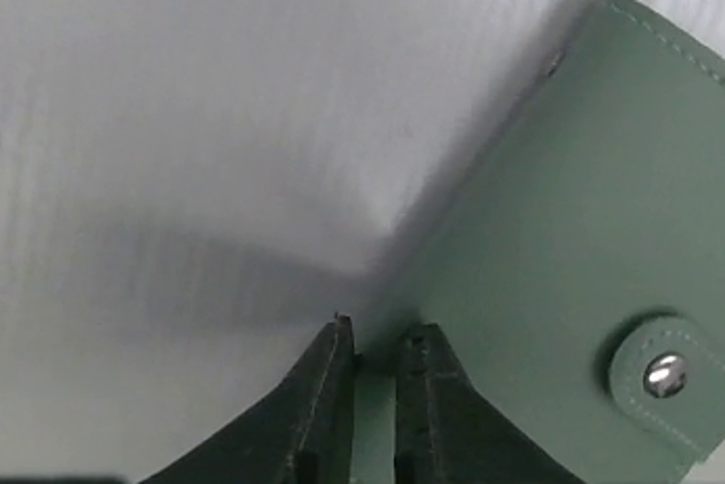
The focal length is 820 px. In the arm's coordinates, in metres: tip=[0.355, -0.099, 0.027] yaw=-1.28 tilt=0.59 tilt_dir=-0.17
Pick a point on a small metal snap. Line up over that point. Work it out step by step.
Small metal snap: pixel (665, 376)
Where the gripper would land: (382, 328)
Gap right in the picture ≈ 0.055 m
Gap up in the picture ≈ -0.013 m
Picture right, in the arm's axes = (cos(yaw), sin(yaw)) = (cos(-1.28), sin(-1.28)) = (0.287, -0.958)
Picture up, in the arm's axes = (-sin(yaw), cos(yaw)) = (0.958, 0.287)
Move = gap right × picture right + gap up × picture up = 0.055 × (0.287, -0.958) + (-0.013) × (0.958, 0.287) = (0.003, -0.056) m
New position = tip + move = (0.355, -0.099) + (0.003, -0.056) = (0.358, -0.155) m
Length of the move = √(0.003² + (-0.056)²) = 0.056 m
Lined up to begin with (within 0.02 m)? 0.056 ≥ 0.02, so no
